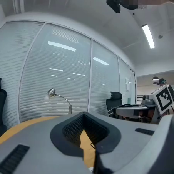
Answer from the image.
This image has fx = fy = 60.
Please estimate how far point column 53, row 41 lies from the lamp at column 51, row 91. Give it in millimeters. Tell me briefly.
Just about 891 mm.
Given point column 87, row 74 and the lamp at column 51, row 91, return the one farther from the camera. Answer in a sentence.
Point column 87, row 74 is further.
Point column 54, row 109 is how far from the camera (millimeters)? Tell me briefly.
Around 719 mm.
